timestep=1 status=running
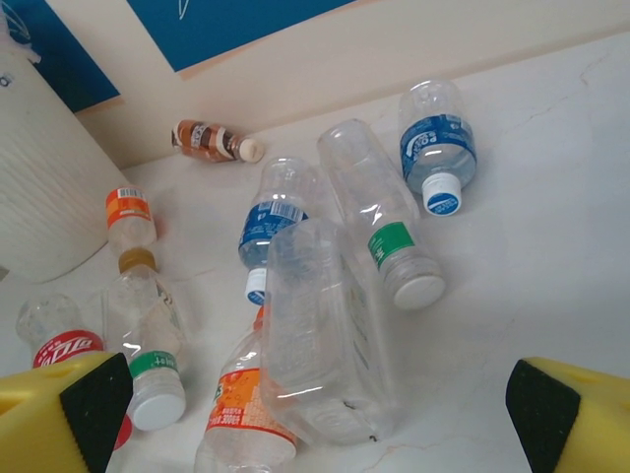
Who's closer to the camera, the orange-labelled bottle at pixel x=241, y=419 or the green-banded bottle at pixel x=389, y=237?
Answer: the orange-labelled bottle
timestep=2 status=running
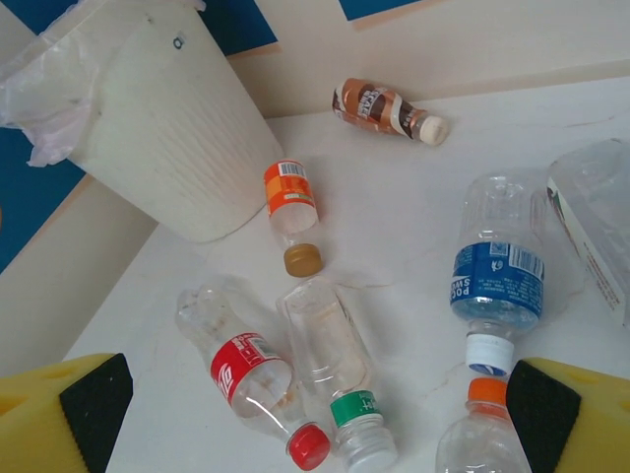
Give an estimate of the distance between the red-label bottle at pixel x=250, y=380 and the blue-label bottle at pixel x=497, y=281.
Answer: 21.2 centimetres
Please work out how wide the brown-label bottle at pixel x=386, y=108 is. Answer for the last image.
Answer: 4.8 centimetres
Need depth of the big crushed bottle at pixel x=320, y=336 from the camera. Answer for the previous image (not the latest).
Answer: 21.5 centimetres
